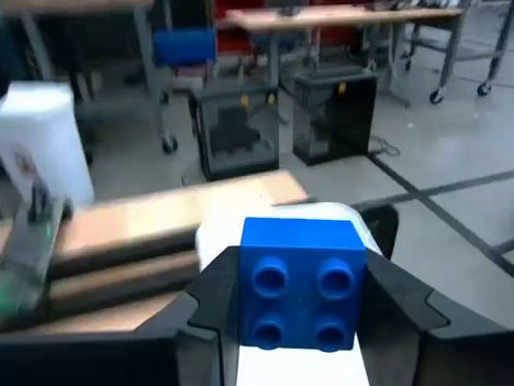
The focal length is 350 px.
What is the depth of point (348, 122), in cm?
228.6
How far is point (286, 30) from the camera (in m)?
2.49
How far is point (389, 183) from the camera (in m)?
2.17
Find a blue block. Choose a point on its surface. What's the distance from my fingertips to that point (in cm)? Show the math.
Where the fingertips would meet: pixel (297, 259), depth ≈ 10.9 cm
Blue block: pixel (302, 257), depth ≈ 9.9 cm
Ahead = object depth - fingertip depth = 9.9 - 10.9 = -1.0 cm
Right of the fingertips ≈ 0.0 cm
Down from the fingertips ≈ -0.2 cm
Total distance = sqrt(ahead^2 + right^2 + down^2) = sqrt((-1.0)^2 + 0.0^2 + (-0.2)^2) = 1.0 cm
